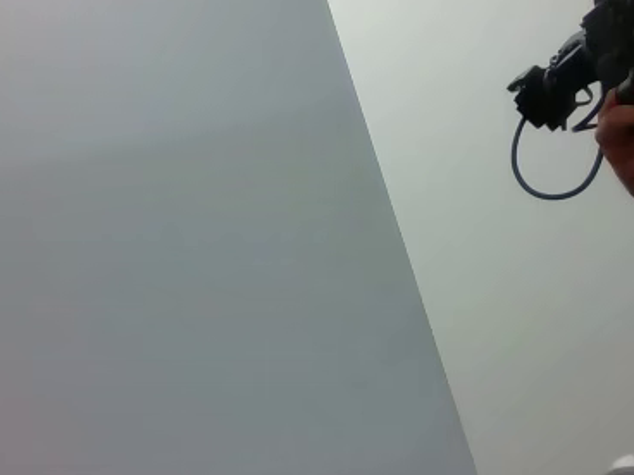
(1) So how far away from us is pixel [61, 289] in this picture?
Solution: Roughly 0.88 meters from the viewpoint.
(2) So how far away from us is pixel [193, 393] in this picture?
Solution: Roughly 0.86 meters from the viewpoint.
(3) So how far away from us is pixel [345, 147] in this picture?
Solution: Roughly 0.89 meters from the viewpoint.
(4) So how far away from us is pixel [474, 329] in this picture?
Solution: Roughly 2.88 meters from the viewpoint.
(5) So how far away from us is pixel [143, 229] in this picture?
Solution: Roughly 0.89 meters from the viewpoint.
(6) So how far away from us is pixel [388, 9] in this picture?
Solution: Roughly 3.22 meters from the viewpoint.
